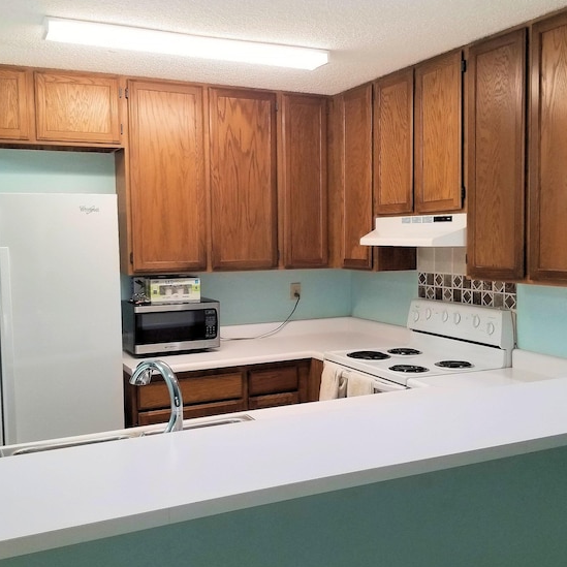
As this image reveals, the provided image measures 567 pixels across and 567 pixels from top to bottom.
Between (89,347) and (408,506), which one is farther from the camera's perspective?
(89,347)

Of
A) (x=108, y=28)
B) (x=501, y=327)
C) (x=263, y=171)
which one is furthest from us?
(x=263, y=171)

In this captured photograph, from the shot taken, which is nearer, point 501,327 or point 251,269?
point 501,327

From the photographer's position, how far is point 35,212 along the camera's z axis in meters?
2.87

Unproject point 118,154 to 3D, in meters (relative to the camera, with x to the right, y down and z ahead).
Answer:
(-0.89, -0.70, 3.51)

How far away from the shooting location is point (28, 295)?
2.88m

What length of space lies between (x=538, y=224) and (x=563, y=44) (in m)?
0.66

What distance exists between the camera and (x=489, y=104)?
2.70 meters

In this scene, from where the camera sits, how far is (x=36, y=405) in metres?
2.92

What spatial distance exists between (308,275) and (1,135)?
203 centimetres

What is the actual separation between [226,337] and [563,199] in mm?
2195

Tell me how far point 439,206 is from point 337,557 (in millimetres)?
1898

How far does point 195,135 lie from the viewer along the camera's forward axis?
3.49 meters

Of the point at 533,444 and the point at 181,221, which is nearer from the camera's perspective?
the point at 533,444

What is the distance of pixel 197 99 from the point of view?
348 centimetres

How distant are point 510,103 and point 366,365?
133cm

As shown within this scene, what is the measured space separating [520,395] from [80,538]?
4.32 feet

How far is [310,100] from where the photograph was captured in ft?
12.4

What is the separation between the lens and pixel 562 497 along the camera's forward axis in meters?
1.87

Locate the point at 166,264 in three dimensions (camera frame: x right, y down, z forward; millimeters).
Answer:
(-622, -99, 3461)

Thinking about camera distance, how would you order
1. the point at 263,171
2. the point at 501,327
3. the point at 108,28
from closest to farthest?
the point at 108,28
the point at 501,327
the point at 263,171

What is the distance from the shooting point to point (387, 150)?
11.1 ft

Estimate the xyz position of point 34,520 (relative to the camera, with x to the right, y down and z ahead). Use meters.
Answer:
(-0.40, 0.38, 1.05)
